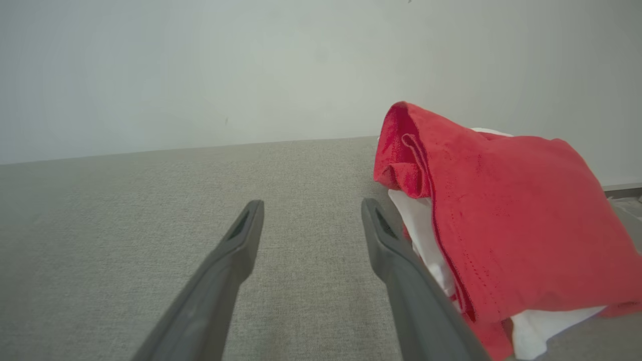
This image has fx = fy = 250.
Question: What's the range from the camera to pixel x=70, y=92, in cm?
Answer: Close to 49.0 cm.

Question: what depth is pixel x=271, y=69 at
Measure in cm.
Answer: I'd say 49.8 cm.

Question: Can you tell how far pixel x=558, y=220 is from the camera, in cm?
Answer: It's about 15.3 cm away.

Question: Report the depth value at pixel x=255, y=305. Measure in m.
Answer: Maybe 0.173 m.

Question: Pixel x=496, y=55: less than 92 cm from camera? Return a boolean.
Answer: True

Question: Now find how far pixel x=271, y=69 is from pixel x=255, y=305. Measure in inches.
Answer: They're about 18.6 in apart.

